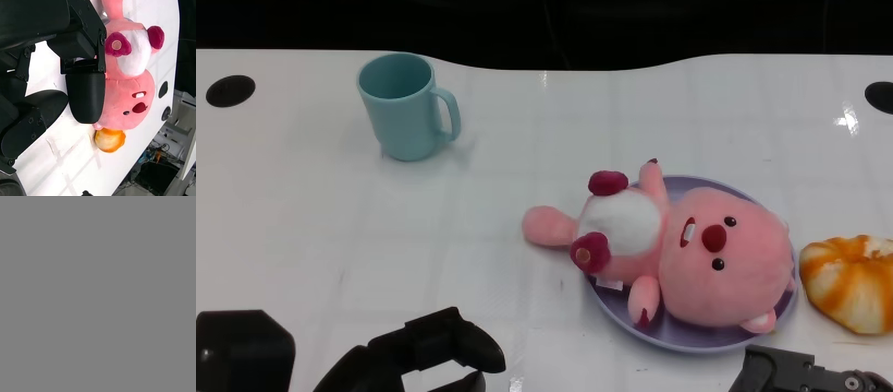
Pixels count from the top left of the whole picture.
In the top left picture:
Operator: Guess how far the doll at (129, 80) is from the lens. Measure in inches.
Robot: About 13 inches
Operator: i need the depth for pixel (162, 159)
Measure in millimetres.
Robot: About 2936 millimetres
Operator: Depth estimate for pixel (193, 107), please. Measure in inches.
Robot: About 45 inches
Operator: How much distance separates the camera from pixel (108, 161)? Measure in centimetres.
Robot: About 61 centimetres
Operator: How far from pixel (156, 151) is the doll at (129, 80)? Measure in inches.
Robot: About 97 inches
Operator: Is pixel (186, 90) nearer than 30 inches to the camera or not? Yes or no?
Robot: No
